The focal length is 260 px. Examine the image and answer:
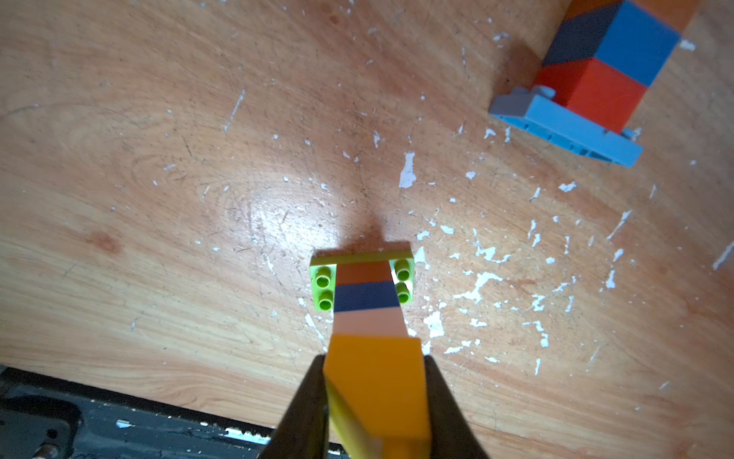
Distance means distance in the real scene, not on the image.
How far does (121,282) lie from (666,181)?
0.345 metres

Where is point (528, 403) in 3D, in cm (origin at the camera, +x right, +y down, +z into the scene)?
(14.6, 15.8, 23.8)

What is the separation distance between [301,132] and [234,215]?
5.9cm

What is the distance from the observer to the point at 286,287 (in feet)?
0.546

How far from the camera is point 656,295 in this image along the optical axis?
0.202 meters

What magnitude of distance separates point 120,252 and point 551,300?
286 millimetres

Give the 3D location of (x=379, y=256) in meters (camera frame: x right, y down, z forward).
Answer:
(0.005, 0.020, 0.161)

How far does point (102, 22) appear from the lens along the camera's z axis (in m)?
0.109

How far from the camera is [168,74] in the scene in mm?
118

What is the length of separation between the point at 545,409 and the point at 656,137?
0.235 meters

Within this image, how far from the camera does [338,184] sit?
0.144 metres

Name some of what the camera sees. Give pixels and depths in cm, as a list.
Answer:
- yellow brick (376, 389): 7.3 cm

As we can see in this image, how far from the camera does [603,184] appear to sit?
16.0 centimetres

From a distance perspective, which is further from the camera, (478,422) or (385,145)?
(478,422)

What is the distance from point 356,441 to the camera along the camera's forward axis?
2.83 inches

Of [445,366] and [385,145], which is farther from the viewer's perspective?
[445,366]

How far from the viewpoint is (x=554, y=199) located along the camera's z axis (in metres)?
0.161

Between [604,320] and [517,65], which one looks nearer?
[517,65]
